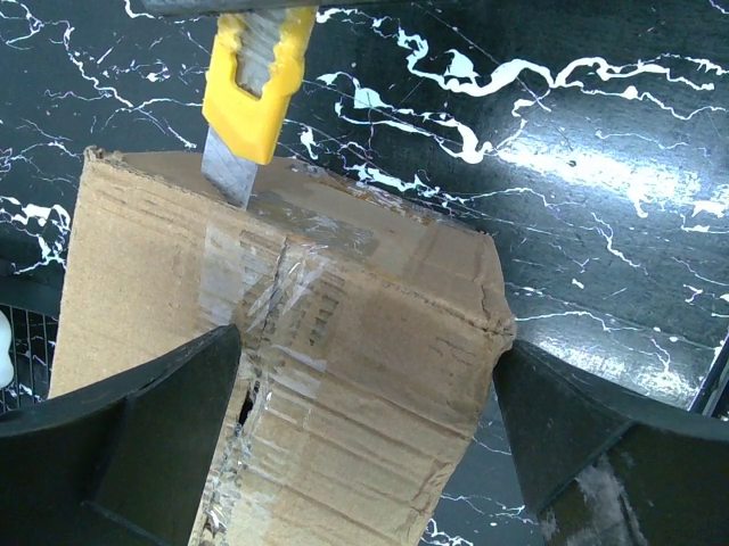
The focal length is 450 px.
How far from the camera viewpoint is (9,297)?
331mm

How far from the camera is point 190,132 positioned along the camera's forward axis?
328 millimetres

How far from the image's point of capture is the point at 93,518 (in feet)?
0.252

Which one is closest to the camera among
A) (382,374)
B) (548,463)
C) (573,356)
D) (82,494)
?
(82,494)

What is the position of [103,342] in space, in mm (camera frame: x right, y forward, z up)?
(-94, 156, -23)

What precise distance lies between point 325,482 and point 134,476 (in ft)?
0.236

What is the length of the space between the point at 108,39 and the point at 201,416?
13.30 inches

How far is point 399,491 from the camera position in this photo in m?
0.141

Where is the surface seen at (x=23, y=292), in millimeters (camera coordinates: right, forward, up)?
(-270, 346, -12)

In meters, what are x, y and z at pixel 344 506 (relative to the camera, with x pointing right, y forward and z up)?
(-0.007, 0.147, -0.077)

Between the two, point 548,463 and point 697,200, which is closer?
point 548,463

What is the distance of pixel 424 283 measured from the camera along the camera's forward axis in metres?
0.132

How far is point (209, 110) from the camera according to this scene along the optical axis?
13.7 cm

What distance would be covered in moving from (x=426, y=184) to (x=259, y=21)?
190 mm

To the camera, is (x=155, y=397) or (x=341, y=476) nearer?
(x=155, y=397)

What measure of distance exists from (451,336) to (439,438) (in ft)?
0.109

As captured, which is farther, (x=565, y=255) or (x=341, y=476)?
(x=565, y=255)

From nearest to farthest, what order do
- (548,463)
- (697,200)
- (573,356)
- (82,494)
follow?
(82,494), (548,463), (697,200), (573,356)

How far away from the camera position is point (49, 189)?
1.229 ft

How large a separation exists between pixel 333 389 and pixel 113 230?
0.088 meters

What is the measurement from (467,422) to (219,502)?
3.69 inches

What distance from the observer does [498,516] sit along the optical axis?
12.98 inches

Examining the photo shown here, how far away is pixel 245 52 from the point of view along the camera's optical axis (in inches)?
4.79
